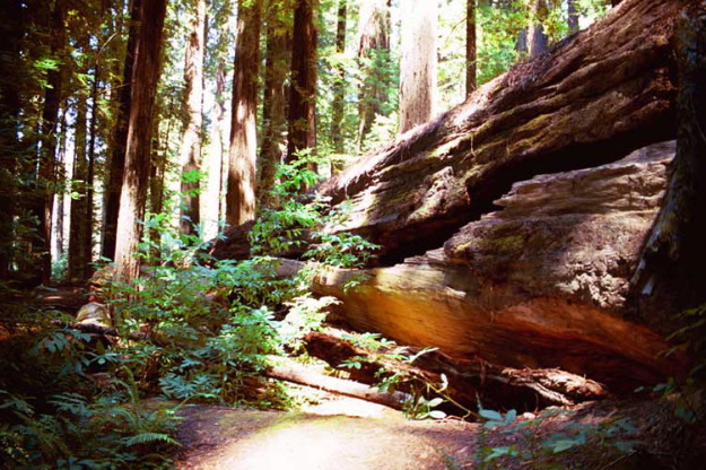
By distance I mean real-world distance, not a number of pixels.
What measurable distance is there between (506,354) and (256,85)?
12.7 meters

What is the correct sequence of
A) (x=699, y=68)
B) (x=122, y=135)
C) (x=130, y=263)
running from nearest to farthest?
(x=699, y=68) → (x=130, y=263) → (x=122, y=135)

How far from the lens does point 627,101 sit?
4.29 metres

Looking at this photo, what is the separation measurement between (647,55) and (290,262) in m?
5.96

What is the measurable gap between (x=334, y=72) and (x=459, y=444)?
16011 mm

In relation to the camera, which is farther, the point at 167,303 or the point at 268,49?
the point at 268,49

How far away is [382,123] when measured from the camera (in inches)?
686

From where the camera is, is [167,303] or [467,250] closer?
[467,250]

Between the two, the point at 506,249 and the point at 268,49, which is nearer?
the point at 506,249

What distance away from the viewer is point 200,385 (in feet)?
17.3

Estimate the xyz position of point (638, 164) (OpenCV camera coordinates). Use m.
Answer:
(2.46, -0.61, 3.91)

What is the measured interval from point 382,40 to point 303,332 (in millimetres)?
19671

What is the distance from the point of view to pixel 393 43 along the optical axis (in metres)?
30.8

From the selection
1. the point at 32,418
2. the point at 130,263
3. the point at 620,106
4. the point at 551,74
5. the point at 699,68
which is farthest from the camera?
the point at 130,263

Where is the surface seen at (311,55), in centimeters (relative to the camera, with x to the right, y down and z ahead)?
(-116, -498, 1267)

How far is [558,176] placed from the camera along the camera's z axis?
4.55m

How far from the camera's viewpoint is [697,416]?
2166 millimetres

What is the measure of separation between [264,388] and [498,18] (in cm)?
1256

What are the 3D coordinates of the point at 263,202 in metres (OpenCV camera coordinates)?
(-3.19, -1.15, 16.23)

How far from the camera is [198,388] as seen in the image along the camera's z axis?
5.24 metres

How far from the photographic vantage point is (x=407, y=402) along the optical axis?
4920mm

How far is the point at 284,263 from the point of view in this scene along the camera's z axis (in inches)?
324

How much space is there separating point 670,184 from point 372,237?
426 cm
